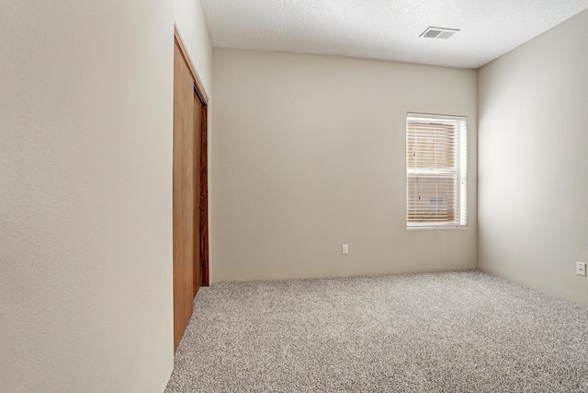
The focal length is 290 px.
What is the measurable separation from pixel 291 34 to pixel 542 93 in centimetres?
271

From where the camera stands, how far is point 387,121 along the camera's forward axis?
370 centimetres

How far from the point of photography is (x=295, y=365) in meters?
1.73

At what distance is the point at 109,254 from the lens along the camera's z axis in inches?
36.9

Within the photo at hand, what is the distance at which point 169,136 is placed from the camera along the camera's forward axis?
165cm

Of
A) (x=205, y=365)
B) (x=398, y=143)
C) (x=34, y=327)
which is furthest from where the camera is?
(x=398, y=143)

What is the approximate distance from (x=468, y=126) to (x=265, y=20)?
2.91m

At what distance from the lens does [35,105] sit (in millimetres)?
604

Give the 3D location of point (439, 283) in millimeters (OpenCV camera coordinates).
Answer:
(1656, 993, 3318)

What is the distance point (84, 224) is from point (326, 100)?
10.4 ft

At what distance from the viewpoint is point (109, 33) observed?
94 centimetres

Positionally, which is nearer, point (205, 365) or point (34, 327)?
point (34, 327)

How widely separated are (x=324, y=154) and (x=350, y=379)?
248 centimetres

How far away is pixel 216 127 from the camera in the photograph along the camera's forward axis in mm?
3352

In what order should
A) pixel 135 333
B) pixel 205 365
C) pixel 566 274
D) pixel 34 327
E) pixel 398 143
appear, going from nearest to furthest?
pixel 34 327 → pixel 135 333 → pixel 205 365 → pixel 566 274 → pixel 398 143

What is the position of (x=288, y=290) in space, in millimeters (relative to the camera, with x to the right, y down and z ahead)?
(-63, 993, 3092)

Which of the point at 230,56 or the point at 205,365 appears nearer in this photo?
the point at 205,365

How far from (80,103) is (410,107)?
373 cm

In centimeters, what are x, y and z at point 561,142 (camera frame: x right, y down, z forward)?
(264, -54, 288)

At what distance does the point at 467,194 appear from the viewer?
154 inches

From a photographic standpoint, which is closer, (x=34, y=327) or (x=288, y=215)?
(x=34, y=327)

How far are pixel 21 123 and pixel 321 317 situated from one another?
7.55 feet

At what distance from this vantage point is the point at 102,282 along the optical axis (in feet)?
2.92
